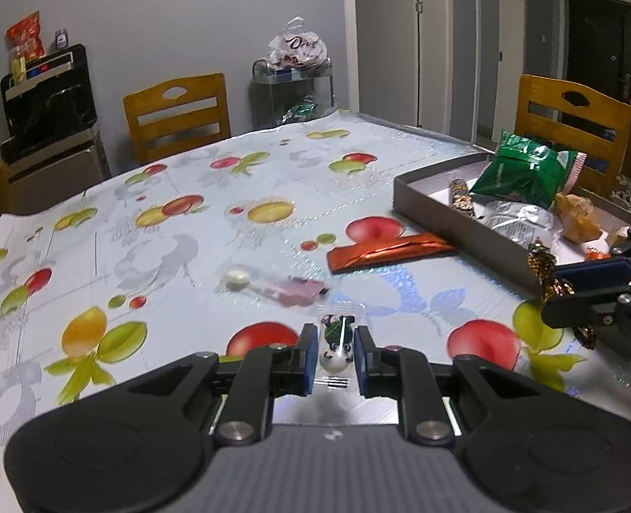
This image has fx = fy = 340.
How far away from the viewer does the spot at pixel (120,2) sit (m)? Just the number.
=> 0.903
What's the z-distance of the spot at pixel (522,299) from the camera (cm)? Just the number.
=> 23.5
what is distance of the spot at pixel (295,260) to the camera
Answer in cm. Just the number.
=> 30.9
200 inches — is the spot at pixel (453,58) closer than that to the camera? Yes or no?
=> yes
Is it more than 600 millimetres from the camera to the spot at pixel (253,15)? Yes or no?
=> yes
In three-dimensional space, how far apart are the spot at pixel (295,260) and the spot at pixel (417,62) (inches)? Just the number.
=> 98.5
